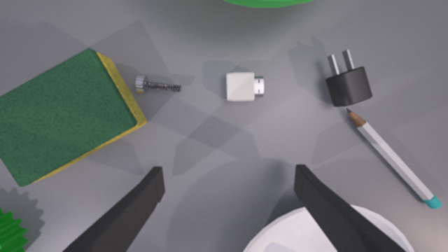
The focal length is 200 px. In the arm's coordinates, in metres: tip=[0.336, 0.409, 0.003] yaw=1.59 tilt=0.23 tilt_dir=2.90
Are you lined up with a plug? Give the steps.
Plug: pixel (244, 86)
Where the gripper would land: (227, 171)
Offset right in the image ≈ 0.013 m
Offset up in the image ≈ 0.071 m
Image right, in the arm's axes = (cos(yaw), sin(yaw)) = (cos(1.59), sin(1.59)) = (-0.019, 1.000)
Image up, in the arm's axes = (-sin(yaw), cos(yaw)) = (-1.000, -0.019)
Move = offset right · image right + offset up · image up = 0.013 · (-0.019, 1.000) + 0.071 · (-1.000, -0.019) = (-0.071, 0.012) m
Goal = tip + move = (0.336, 0.409) + (-0.071, 0.012) = (0.265, 0.421) m
Length of the move = √((-0.071)² + 0.012²) = 0.072 m
Lined up (within 0.02 m)? 0.072 ≥ 0.02, so no
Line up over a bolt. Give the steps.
Bolt: pixel (145, 85)
Where the gripper would land: (227, 171)
Offset right in the image ≈ -0.063 m
Offset up in the image ≈ 0.074 m
Image right, in the arm's axes = (cos(yaw), sin(yaw)) = (cos(1.59), sin(1.59)) = (-0.019, 1.000)
Image up, in the arm's axes = (-sin(yaw), cos(yaw)) = (-1.000, -0.019)
Move = offset right · image right + offset up · image up = -0.063 · (-0.019, 1.000) + 0.074 · (-1.000, -0.019) = (-0.073, -0.064) m
Goal = tip + move = (0.336, 0.409) + (-0.073, -0.064) = (0.263, 0.345) m
Length of the move = √((-0.073)² + (-0.064)²) = 0.097 m
Already lined up (within 0.02 m)? 0.097 ≥ 0.02, so no
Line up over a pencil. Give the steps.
Pencil: pixel (395, 161)
Where the gripper would land: (227, 171)
Offset right in the image ≈ 0.142 m
Offset up in the image ≈ 0.006 m
Image right, in the arm's axes = (cos(yaw), sin(yaw)) = (cos(1.59), sin(1.59)) = (-0.019, 1.000)
Image up, in the arm's axes = (-sin(yaw), cos(yaw)) = (-1.000, -0.019)
Move = offset right · image right + offset up · image up = 0.142 · (-0.019, 1.000) + 0.006 · (-1.000, -0.019) = (-0.009, 0.142) m
Goal = tip + move = (0.336, 0.409) + (-0.009, 0.142) = (0.327, 0.551) m
Length of the move = √((-0.009)² + 0.142²) = 0.142 m
Already lined up (within 0.02 m)? 0.142 ≥ 0.02, so no
